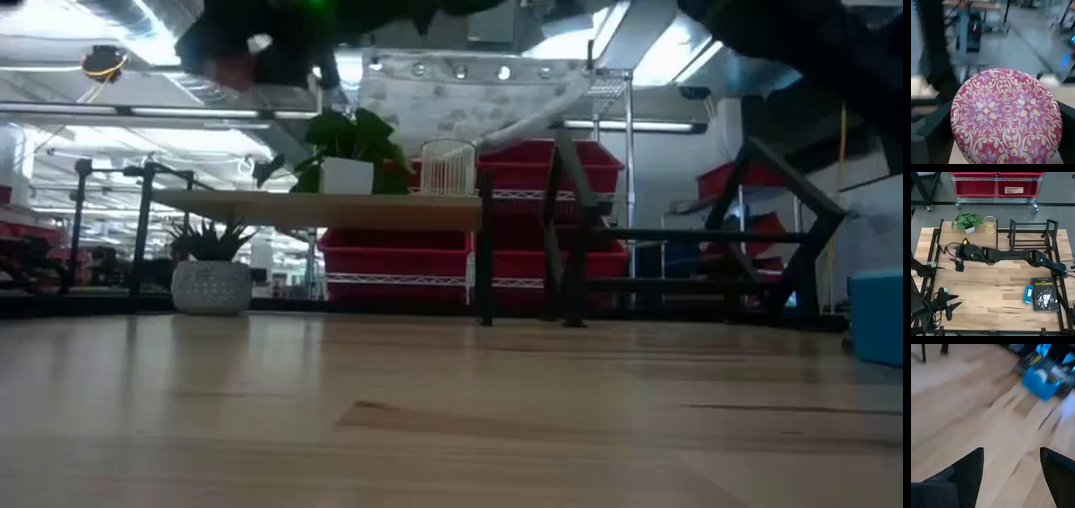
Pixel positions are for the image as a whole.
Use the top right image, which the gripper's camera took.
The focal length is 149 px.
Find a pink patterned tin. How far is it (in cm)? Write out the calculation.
Pixel: (1006, 115)
Edges: (950, 116), (1061, 116)
Apparent span = 1061 - 950 = 111 px
True span ≈ 5.8 cm
Distance = focal length × true span / apparent span = 149 × 5.8 / 111 = 7.8 cm
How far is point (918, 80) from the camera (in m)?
0.463
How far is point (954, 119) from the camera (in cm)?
7.4
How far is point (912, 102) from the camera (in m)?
0.389
